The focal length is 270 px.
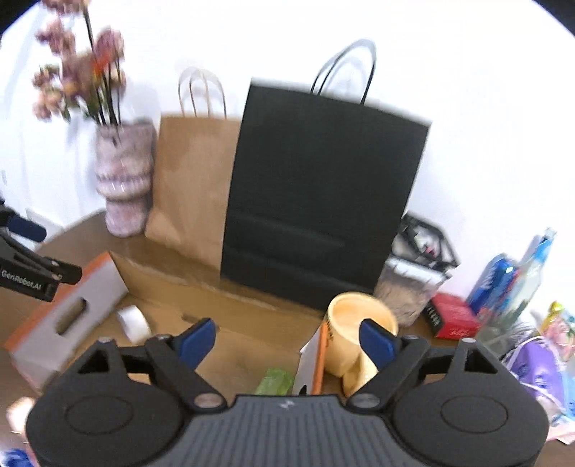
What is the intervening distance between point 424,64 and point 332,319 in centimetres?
42.9

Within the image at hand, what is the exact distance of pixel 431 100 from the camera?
1.108 feet

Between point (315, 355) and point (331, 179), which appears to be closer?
point (315, 355)

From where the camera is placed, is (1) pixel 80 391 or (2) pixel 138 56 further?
(2) pixel 138 56

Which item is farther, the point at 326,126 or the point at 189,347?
the point at 326,126

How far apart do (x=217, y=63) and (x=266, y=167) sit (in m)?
0.261

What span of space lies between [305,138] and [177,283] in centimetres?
26.2

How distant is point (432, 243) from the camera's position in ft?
1.287

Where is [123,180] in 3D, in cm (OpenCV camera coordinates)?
(-33.0, -15.8, 44.3)

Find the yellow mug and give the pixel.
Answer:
(354,329)

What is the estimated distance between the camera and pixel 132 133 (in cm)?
40.6

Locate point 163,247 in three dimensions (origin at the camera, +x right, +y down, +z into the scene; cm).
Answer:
(-25.8, -2.4, 51.0)

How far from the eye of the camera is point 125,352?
78mm

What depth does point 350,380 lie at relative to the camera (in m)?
0.301

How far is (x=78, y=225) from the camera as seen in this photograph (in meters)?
0.517

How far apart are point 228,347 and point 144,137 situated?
1.401 feet

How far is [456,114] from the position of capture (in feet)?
1.101

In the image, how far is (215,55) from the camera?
0.383m
